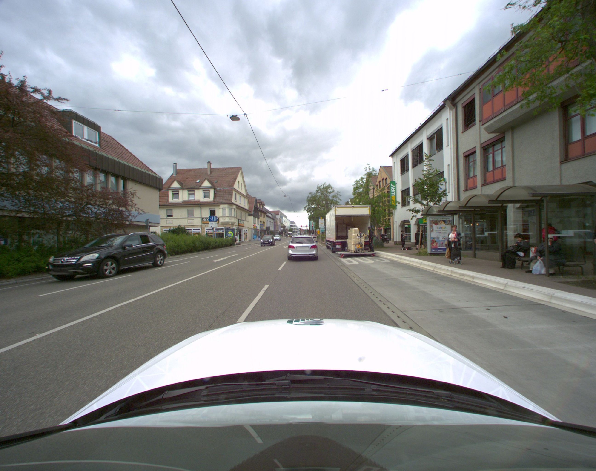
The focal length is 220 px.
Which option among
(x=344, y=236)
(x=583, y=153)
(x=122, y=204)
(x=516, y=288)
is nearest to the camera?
(x=516, y=288)

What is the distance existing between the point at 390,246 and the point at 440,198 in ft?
24.8

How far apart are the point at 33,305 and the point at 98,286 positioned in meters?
1.86

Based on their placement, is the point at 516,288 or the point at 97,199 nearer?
the point at 516,288

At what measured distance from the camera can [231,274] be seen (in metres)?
8.49

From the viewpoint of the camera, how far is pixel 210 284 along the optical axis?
6913 mm

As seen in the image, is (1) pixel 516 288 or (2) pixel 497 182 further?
(2) pixel 497 182

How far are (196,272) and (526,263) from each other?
11.7m

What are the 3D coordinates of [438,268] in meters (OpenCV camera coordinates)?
(5.06, 1.26, 8.28)

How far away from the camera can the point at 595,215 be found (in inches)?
229

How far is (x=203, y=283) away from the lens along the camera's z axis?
6.96m

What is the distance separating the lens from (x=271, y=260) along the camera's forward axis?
13.4m

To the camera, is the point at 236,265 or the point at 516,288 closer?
the point at 516,288

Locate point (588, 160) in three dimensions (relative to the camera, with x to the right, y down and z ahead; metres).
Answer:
(10.55, -2.68, 8.22)

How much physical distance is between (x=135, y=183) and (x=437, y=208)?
83.3 ft

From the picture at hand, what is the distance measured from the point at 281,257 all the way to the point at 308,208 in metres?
53.5

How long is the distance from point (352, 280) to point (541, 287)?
430 cm

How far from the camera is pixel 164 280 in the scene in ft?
24.3

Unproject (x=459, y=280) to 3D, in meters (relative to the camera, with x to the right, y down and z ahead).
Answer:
(4.66, 1.35, 6.59)

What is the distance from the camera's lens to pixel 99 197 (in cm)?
1213

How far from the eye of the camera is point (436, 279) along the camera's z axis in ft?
22.5

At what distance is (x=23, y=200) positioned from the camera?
1062 cm

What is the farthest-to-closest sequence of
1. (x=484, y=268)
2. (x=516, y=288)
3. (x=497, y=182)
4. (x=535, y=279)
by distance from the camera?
(x=497, y=182)
(x=484, y=268)
(x=535, y=279)
(x=516, y=288)
